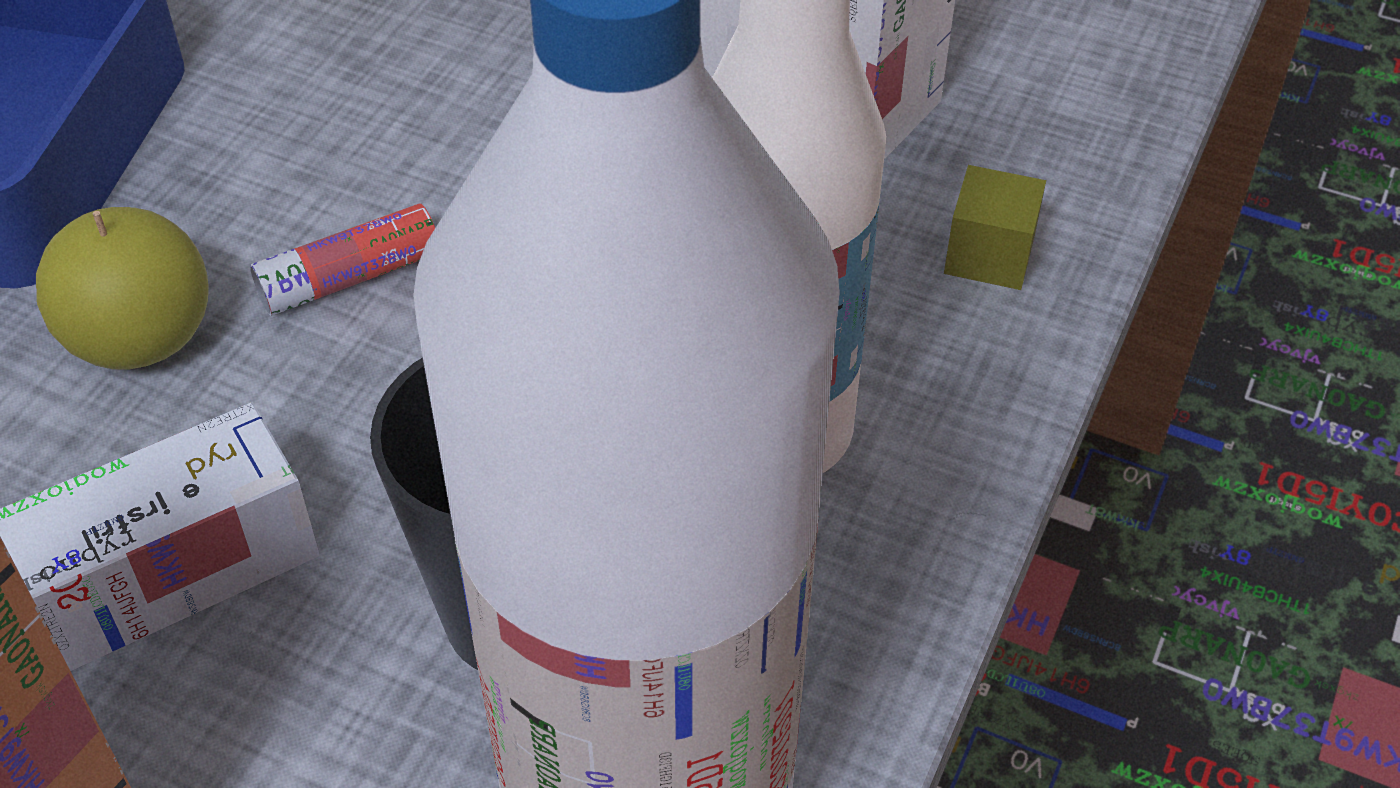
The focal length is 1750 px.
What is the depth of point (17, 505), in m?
0.557
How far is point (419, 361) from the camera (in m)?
0.525
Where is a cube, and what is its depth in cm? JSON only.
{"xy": [994, 227], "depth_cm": 66.1}
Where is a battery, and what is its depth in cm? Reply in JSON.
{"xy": [342, 259], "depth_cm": 66.5}
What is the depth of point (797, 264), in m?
0.344
